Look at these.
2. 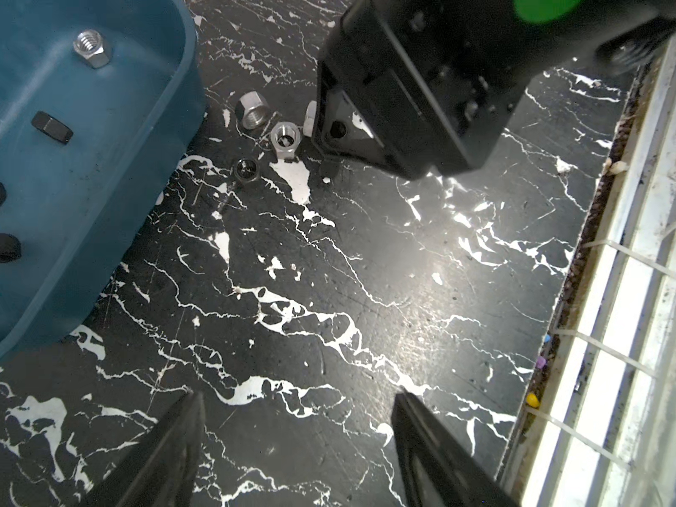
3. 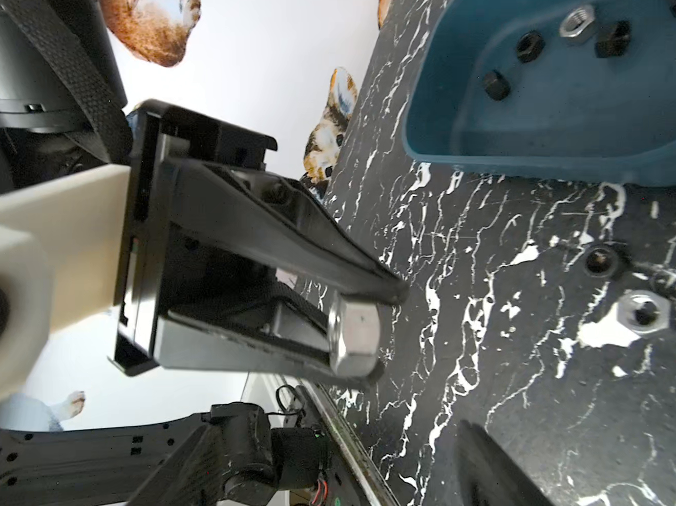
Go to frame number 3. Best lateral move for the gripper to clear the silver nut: left.
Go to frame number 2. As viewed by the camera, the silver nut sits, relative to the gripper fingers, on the left.
